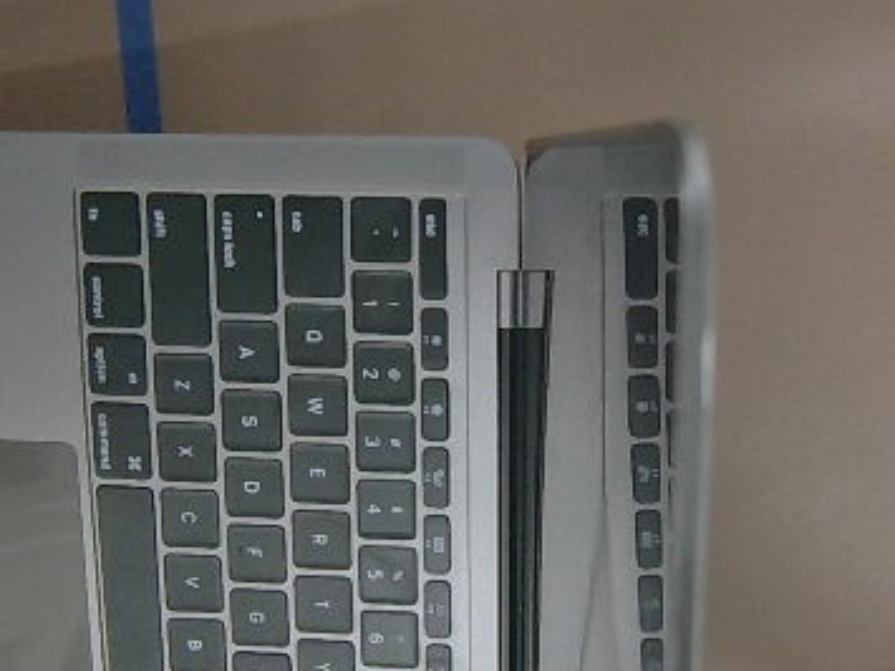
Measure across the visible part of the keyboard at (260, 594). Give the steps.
Real size ≈ 10.8 cm
Opposite edges: (103, 602), (463, 585)
Size in pixels = sqrt((463 - 103)^2 + (602 - 585)^2) = 360 px
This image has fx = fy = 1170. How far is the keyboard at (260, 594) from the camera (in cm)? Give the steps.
Distance from the camera = focal length * real size / size in pixels = 1170 * 10.8 / 360 = 35.1 cm
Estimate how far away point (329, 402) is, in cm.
34.3
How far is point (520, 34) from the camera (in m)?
0.388
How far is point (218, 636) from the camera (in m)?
0.355
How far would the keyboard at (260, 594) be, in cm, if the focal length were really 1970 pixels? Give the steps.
Distance from the camera = focal length * real size / size in pixels = 1970 * 10.8 / 360 = 59.1 cm
